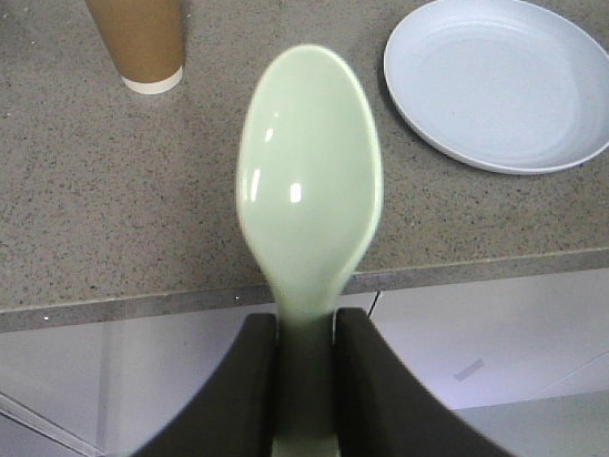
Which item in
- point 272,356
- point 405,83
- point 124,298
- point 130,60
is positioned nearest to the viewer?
point 272,356

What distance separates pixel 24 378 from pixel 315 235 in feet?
1.82

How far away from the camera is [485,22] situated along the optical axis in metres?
0.56

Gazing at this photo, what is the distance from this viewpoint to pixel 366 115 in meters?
0.12

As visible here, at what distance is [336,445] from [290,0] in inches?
21.92

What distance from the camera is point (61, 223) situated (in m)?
0.44

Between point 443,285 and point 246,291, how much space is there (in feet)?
0.60

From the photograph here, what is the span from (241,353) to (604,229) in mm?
449

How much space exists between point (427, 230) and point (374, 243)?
47 millimetres

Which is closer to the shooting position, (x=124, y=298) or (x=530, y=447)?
(x=124, y=298)

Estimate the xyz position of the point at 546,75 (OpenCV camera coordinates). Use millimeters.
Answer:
(239, -151, 536)

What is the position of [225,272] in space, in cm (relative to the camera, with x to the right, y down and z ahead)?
(-6.2, 3.4, 42.5)

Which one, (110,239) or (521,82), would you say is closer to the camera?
(110,239)

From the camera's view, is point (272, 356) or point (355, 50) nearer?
point (272, 356)

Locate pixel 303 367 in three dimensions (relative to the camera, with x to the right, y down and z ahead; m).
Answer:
(0.000, 0.029, 0.115)

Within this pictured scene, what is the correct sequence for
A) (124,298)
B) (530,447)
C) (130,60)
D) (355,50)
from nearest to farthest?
(124,298), (130,60), (355,50), (530,447)

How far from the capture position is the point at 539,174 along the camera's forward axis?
485mm

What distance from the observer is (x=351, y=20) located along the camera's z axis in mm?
573

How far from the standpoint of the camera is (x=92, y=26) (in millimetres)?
551

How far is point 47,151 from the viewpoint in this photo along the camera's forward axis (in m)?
0.47

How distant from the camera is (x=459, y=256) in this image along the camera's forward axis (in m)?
0.44

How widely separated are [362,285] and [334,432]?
1.115 ft

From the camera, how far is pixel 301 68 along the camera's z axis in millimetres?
122
